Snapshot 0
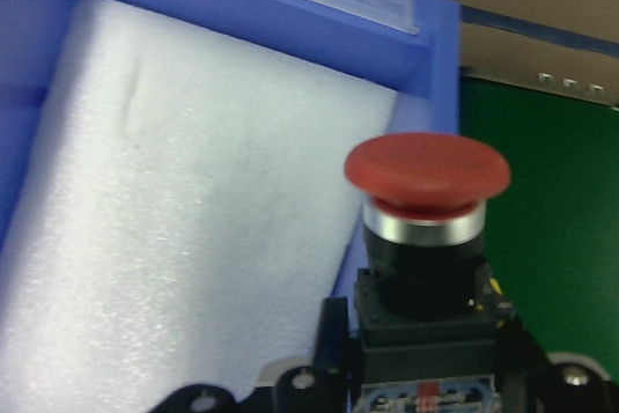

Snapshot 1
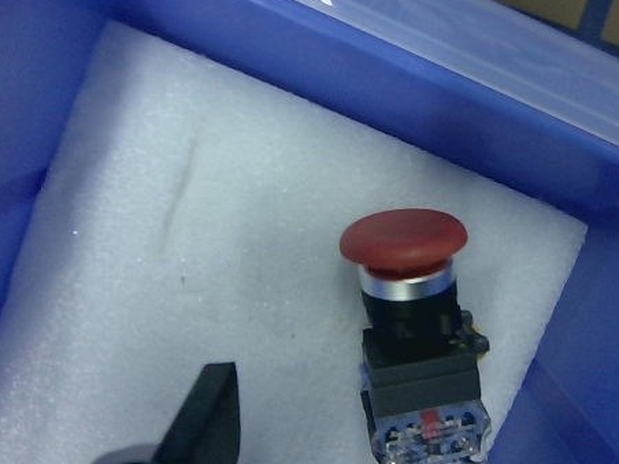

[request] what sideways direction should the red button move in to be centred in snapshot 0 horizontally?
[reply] left
